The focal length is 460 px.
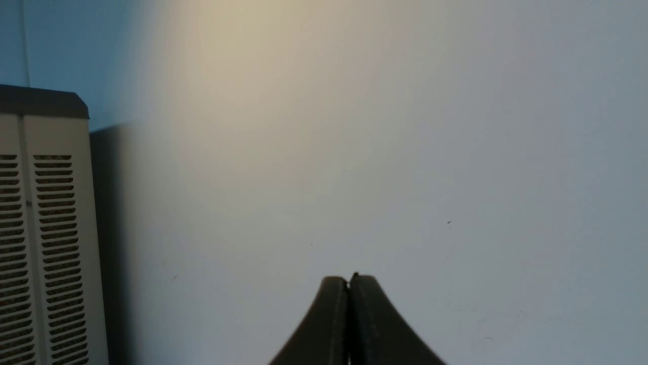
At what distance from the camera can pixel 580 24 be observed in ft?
0.654

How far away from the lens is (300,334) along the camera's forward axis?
8.6 centimetres

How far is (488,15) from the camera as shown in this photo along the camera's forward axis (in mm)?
221

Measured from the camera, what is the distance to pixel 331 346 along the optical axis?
8.2cm

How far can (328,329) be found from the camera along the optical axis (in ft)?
0.286

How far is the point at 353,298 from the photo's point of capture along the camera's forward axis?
10.1 cm

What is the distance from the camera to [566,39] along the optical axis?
203 millimetres

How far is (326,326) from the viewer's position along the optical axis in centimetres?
8.8
